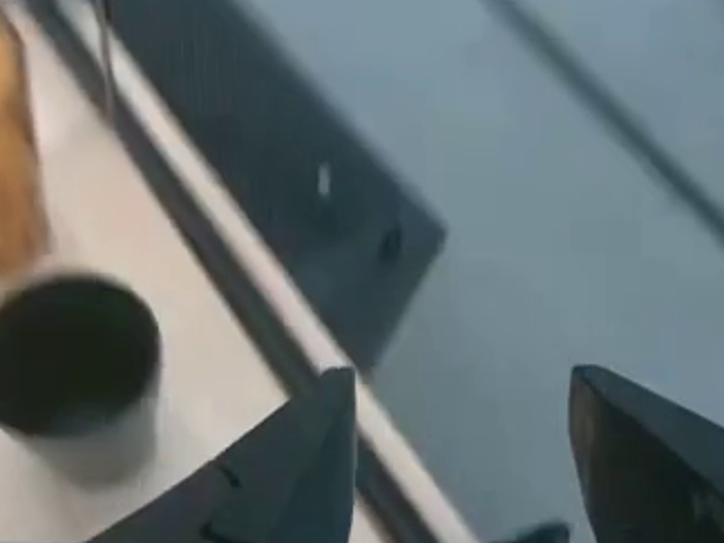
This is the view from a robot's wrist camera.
- measured depth of pixel x=298, y=184: 0.892 m.
- depth reading for the black cup at pixel x=70, y=365: 0.386 m.
- measured depth of pixel x=374, y=258: 0.867 m.
- camera distance difference pixel x=233, y=88 vs pixel x=673, y=512: 0.877 m.
- direct distance pixel x=501, y=54–the black cup at pixel x=70, y=365: 1.686 m.
